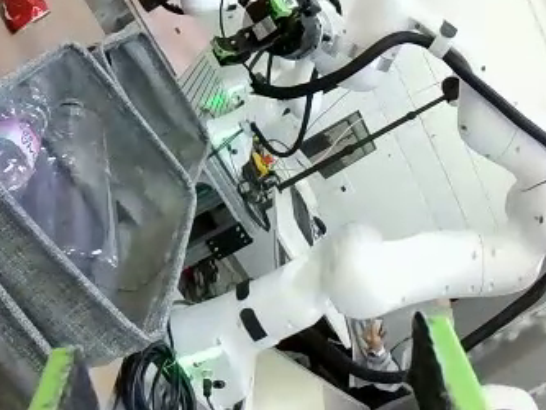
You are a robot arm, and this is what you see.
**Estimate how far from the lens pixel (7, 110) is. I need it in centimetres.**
Approximately 53.5 cm

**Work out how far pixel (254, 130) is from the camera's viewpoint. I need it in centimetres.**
Approximately 203.0 cm

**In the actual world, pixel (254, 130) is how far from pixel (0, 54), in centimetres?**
Approximately 144.9 cm

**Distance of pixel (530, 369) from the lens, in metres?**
Approximately 2.941 m

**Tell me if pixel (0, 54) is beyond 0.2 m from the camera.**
Yes

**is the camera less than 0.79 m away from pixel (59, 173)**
Yes

